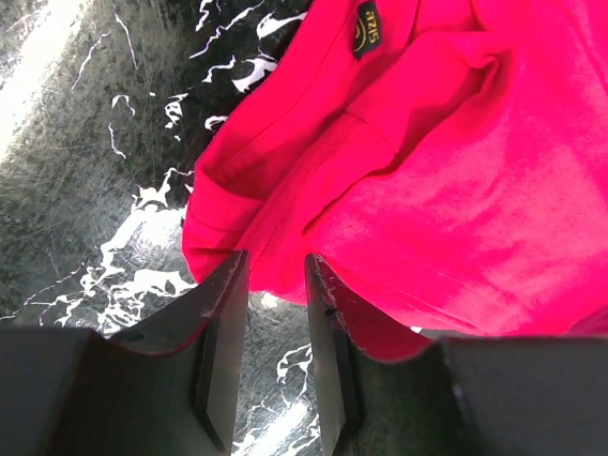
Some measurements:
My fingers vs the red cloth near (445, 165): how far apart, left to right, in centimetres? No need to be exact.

Roughly 6cm right for the red cloth near (445, 165).

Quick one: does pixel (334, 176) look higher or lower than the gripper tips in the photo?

Pixel (334, 176) is higher in the photo.

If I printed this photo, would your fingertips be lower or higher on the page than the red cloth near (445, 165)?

In the photo, the fingertips appear lower than the red cloth near (445, 165).

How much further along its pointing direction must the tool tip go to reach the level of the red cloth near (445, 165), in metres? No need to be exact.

0.03m.

